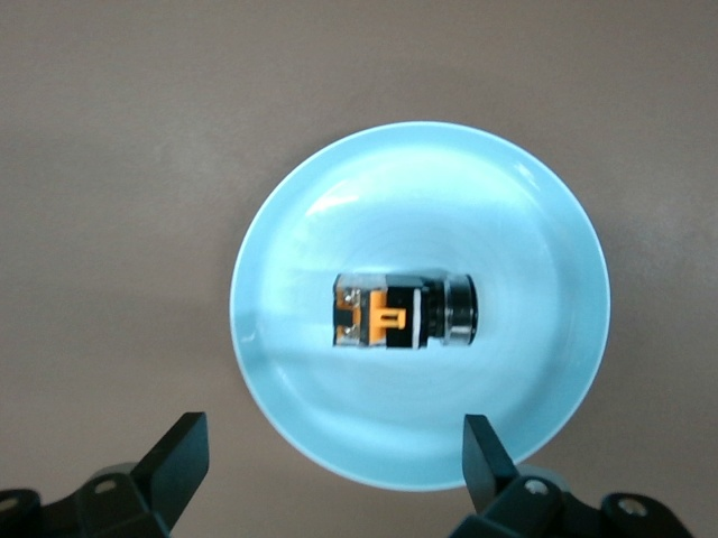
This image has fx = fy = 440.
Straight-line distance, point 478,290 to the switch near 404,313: 5.0 cm.
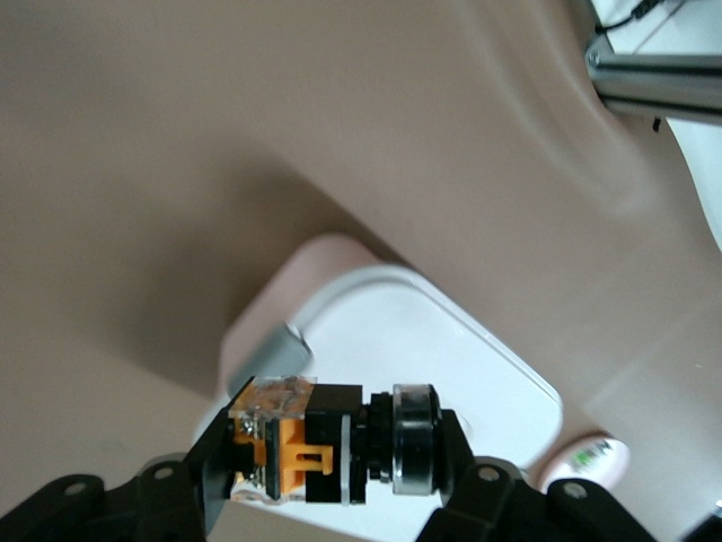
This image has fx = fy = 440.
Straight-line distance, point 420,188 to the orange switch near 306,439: 35.8 cm.
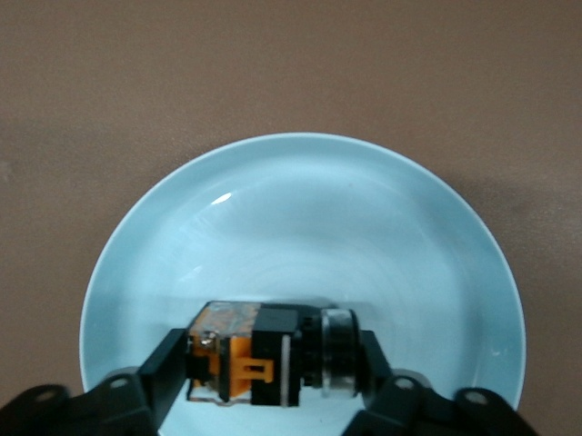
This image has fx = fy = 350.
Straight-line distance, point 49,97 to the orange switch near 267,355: 15.0 cm.
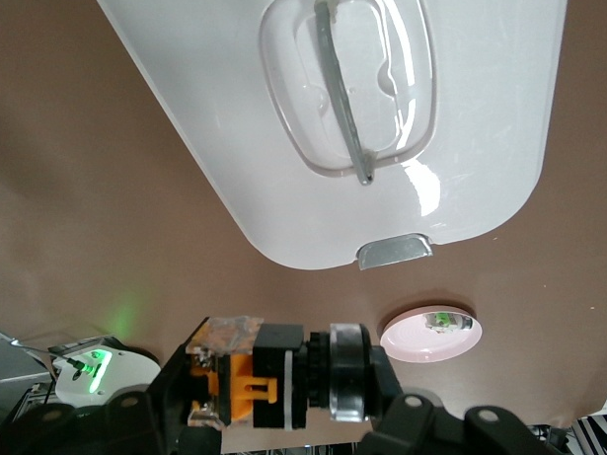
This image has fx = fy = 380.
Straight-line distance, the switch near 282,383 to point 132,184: 41.5 cm.
